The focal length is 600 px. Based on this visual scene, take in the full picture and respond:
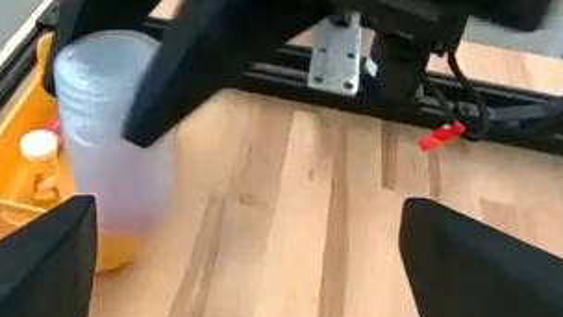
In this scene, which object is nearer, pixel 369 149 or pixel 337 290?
pixel 337 290

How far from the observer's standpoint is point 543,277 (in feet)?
0.26

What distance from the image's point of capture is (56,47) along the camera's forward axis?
0.549 feet

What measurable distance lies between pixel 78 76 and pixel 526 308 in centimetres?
12.2

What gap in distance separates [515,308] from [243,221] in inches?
16.56

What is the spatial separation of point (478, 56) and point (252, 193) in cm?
36.0

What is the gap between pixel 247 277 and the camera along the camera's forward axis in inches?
18.02

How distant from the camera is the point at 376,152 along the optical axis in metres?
0.58

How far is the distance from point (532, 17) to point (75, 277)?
127 mm

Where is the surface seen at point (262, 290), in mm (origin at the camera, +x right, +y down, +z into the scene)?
(-16, 96, 452)

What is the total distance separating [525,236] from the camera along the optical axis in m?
0.54

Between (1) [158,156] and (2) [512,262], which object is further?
(1) [158,156]

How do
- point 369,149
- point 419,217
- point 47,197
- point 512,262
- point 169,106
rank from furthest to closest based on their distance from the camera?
1. point 369,149
2. point 47,197
3. point 169,106
4. point 419,217
5. point 512,262

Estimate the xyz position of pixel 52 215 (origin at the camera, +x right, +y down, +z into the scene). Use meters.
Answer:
(-0.037, 0.009, 0.093)

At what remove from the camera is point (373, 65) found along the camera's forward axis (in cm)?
61.4

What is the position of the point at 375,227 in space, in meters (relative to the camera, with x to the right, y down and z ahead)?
(0.074, 0.056, 0.515)

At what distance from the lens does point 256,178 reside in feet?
1.74

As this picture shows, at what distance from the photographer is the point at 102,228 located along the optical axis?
0.19 m

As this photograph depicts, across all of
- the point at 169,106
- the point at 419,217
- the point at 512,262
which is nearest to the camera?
the point at 512,262

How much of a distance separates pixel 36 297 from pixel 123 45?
0.360 ft

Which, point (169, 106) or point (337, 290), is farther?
point (337, 290)

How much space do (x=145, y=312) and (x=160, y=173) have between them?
0.27 metres

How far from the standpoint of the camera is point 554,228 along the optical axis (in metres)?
0.55
